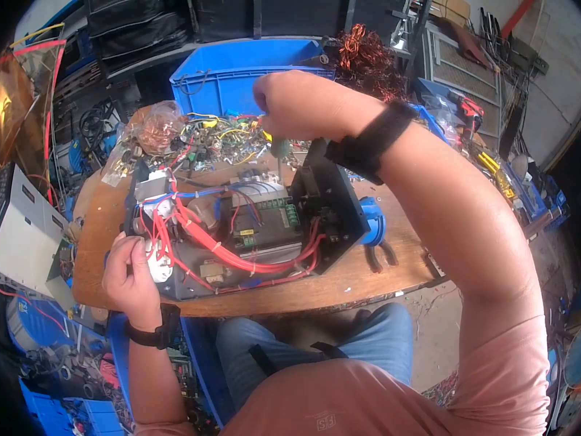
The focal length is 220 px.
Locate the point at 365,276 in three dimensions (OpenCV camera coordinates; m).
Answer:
(0.154, 0.123, 0.438)

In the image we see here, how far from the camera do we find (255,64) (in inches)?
27.23

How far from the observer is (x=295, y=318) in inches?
41.93

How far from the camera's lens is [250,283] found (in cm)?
38.8

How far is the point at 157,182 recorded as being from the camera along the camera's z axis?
0.317 metres

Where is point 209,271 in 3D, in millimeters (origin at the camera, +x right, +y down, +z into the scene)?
(-144, 95, 372)

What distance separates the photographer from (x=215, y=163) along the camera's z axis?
56.5 cm

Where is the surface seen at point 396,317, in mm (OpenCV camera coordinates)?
(311, 300, 564)

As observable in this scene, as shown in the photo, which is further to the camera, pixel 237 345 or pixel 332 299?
pixel 237 345

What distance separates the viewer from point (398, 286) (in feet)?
1.409

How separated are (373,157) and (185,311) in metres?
0.416

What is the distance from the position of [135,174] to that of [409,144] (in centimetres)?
37.1

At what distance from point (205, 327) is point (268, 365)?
51.3cm

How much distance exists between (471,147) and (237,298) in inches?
37.81

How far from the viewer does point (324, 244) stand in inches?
14.95

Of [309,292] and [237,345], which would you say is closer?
[309,292]

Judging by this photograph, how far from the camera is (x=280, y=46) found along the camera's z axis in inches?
27.54

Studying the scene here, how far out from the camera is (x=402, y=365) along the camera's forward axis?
440 millimetres

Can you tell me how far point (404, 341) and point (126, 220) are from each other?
69.0cm

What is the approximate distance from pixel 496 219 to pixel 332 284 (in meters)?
0.349
